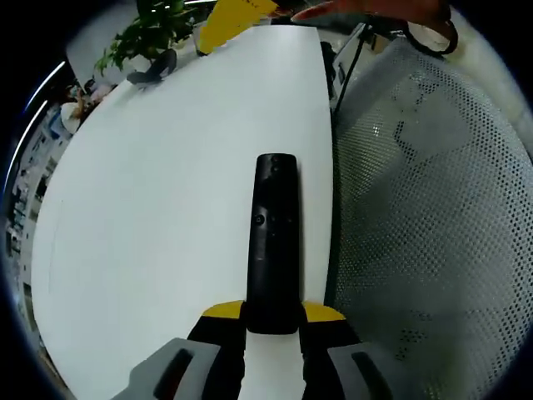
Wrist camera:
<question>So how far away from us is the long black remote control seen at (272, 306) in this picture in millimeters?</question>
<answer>About 106 mm.</answer>
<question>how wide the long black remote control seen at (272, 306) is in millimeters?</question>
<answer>Probably around 35 mm.</answer>
